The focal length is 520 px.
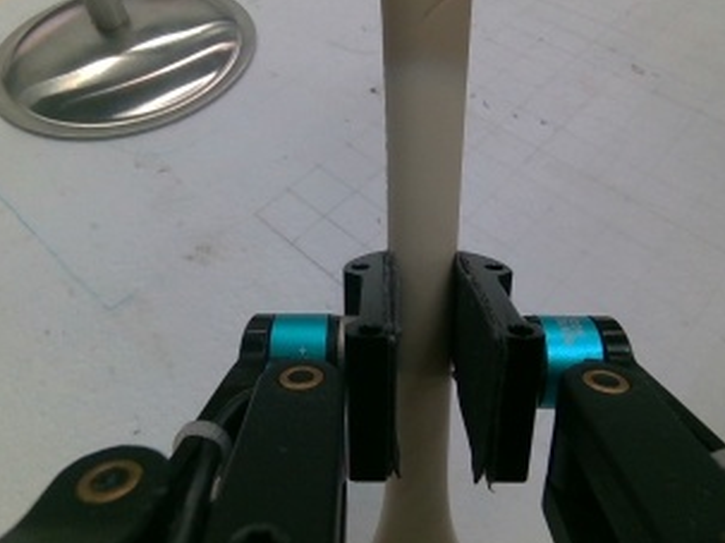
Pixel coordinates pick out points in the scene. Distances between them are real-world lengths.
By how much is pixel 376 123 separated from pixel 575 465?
221mm

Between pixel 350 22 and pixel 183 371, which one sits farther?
pixel 350 22

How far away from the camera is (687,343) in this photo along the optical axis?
0.626 feet

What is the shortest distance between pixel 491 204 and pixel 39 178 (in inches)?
8.35

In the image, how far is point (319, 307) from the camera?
0.669 feet

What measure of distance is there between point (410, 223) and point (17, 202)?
220mm

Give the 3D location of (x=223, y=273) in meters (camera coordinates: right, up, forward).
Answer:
(-0.057, -0.001, 0.214)

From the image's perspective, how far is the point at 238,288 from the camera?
0.21 metres

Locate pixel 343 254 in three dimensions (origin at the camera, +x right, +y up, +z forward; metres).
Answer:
(-0.008, 0.007, 0.218)

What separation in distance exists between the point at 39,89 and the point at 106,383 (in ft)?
0.58

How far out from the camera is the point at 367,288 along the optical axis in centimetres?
9.0

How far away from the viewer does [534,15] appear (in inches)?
12.35

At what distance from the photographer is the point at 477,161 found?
0.807ft

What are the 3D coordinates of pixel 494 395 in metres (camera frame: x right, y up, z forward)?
(0.019, -0.018, 0.076)

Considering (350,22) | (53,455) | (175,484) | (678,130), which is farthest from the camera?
(350,22)

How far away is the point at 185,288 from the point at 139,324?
2.2 cm

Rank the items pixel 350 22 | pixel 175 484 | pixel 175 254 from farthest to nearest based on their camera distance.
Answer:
pixel 350 22
pixel 175 254
pixel 175 484

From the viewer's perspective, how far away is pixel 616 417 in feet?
0.20

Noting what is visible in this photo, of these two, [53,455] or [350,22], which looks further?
[350,22]

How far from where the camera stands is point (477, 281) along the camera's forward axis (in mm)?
93

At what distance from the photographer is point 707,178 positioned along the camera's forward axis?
23.6 centimetres

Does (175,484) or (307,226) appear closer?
(175,484)

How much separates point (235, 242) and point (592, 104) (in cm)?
19.4
